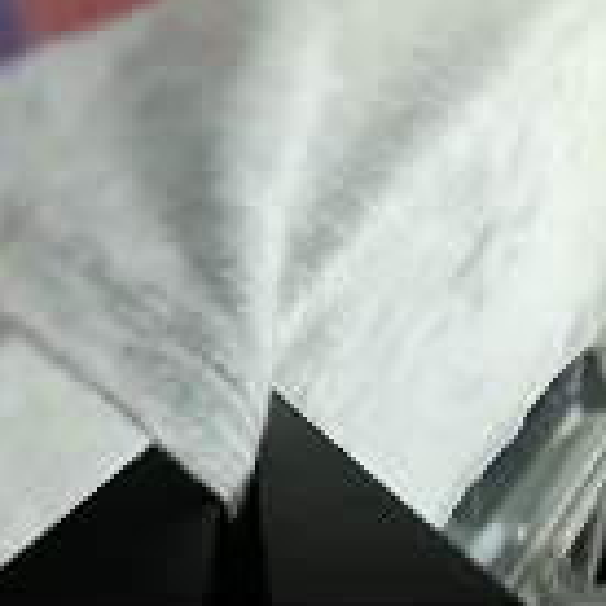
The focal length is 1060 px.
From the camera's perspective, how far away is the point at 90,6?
0.222m

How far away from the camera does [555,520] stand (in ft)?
2.425

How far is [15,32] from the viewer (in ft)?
0.680

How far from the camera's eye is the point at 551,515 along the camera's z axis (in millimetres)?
737

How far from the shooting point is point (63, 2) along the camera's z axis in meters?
0.216
